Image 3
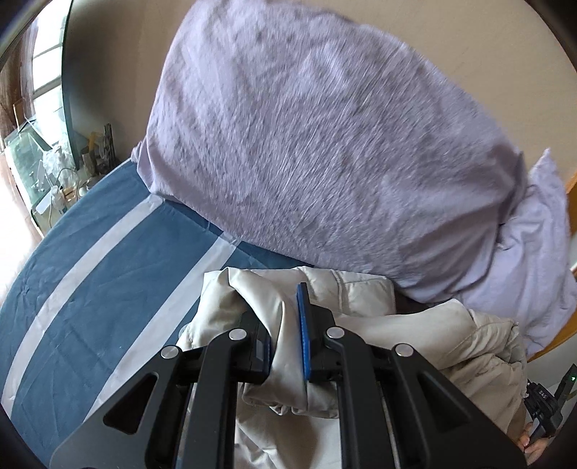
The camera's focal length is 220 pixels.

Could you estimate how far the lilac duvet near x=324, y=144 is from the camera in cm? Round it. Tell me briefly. I'd estimate 21 centimeters.
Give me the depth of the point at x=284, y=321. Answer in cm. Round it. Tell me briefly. Looks like 9 centimeters.
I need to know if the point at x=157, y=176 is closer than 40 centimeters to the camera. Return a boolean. true
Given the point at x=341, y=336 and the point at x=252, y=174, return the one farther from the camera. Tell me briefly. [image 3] It's the point at x=252, y=174.
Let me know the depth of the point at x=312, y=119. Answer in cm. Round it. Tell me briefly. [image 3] Depth: 20 centimeters.
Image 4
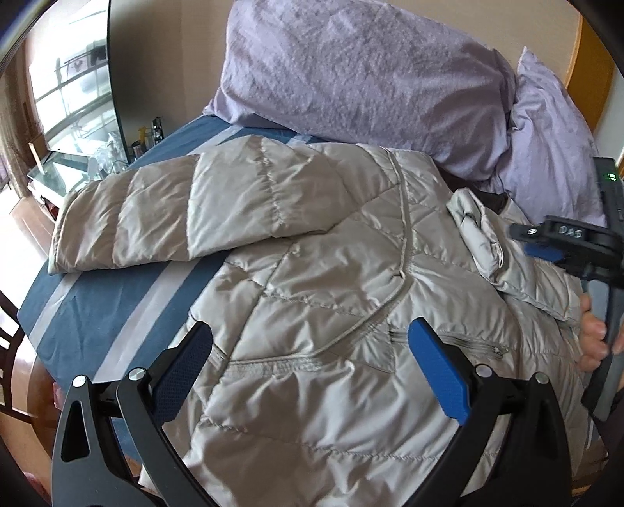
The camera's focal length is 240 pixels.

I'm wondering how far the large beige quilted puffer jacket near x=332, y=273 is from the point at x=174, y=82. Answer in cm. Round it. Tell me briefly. The distance is about 76 centimeters.
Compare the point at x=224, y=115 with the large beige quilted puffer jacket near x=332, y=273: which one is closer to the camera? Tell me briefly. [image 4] It looks like the large beige quilted puffer jacket near x=332, y=273 is nearer.
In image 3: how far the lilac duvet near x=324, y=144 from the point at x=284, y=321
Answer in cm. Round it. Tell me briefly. roughly 18 centimeters
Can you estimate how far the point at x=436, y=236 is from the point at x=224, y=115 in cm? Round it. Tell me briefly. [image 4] Roughly 43 centimeters in a straight line.
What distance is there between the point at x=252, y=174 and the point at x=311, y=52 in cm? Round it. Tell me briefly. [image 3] Just about 16 centimeters.
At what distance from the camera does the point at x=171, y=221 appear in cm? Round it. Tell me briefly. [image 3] Around 27 centimeters.
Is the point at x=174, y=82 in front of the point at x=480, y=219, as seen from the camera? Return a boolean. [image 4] false
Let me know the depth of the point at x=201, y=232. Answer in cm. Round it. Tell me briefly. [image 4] About 21 centimeters.
